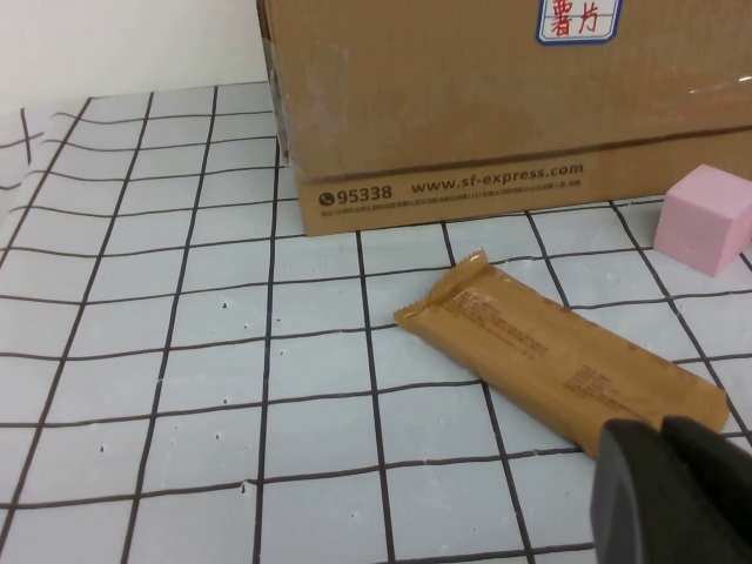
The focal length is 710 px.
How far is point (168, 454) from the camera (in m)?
0.298
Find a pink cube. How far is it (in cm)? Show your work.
Position in the image: (705, 216)
Edge pixels: (690, 266), (725, 172)
Size in the image = sqrt((725 - 690)**2 + (266 - 172)**2) = 100 px
True size ~ 5.1 cm
Depth = focal length * true size / size in the image = 710 * 5.1 / 100 = 36.2 cm
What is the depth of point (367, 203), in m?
0.390
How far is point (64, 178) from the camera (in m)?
0.470
